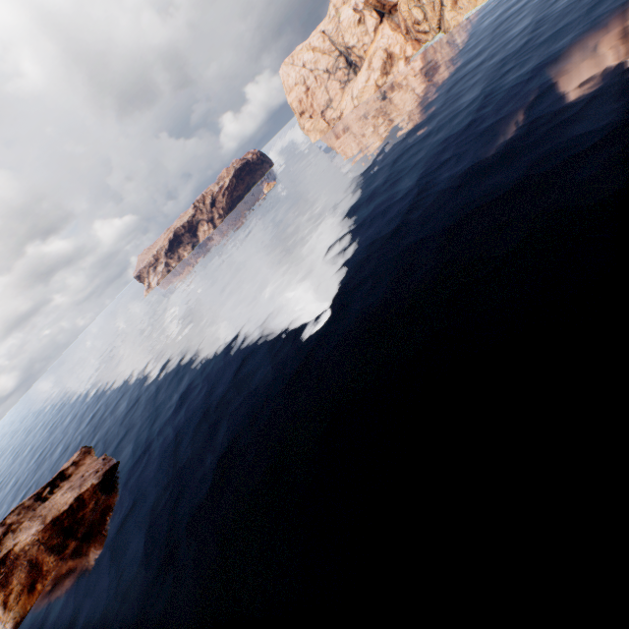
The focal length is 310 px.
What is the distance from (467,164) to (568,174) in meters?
12.9

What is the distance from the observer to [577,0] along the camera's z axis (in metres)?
45.1

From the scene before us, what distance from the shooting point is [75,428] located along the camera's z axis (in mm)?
78000

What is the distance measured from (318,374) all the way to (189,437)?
769 inches

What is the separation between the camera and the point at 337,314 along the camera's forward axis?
1303 inches

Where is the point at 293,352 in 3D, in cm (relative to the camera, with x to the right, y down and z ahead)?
(-229, 410, 3409)

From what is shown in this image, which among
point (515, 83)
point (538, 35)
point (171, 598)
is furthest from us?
point (538, 35)

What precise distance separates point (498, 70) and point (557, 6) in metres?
14.5

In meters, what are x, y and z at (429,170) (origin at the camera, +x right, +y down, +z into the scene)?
(15.03, -18.74, 40.94)

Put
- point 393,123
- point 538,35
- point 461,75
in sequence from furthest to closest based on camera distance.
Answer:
point 393,123
point 461,75
point 538,35

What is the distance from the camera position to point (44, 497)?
150ft

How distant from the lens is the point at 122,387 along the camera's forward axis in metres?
73.7

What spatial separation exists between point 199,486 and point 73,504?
2409 cm

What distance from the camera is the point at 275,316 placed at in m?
43.1

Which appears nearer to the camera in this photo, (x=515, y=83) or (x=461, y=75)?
(x=515, y=83)

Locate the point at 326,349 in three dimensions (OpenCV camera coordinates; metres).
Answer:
(1.19, 3.38, 30.47)

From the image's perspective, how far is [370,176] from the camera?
5506 cm

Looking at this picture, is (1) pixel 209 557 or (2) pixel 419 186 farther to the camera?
(2) pixel 419 186

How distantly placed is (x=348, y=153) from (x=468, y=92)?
3116 centimetres

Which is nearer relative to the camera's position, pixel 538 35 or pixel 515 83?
pixel 515 83

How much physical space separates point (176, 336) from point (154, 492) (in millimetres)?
42337

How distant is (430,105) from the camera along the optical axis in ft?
191

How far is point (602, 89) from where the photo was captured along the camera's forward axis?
28391 millimetres
